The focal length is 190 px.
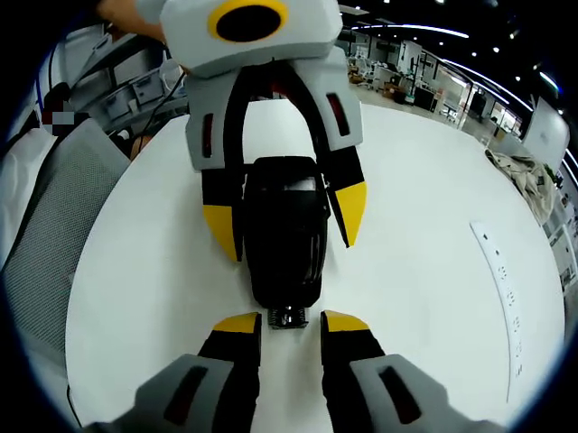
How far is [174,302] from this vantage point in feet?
0.426

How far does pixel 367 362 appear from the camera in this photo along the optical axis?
0.051 meters

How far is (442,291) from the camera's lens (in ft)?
0.437

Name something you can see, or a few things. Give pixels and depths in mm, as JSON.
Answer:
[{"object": "blade hook", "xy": [289, 316], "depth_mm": 110}]

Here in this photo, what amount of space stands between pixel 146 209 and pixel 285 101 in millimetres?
414

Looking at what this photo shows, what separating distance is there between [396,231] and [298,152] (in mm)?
171

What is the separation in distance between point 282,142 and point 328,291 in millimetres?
229

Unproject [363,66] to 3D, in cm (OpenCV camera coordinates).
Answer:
(177.9, -394.1, 334.5)

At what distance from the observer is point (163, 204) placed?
20.0cm

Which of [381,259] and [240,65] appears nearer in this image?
[240,65]

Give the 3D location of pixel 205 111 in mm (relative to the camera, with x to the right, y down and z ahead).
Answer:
(-49, -63, 87)

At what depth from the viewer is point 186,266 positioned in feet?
0.497

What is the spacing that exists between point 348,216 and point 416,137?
38.1cm

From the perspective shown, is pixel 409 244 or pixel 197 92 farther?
pixel 409 244

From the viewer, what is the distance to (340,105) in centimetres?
8.7

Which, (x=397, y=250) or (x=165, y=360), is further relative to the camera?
(x=397, y=250)

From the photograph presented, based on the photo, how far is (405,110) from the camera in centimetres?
277.8

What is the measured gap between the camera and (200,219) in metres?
0.185
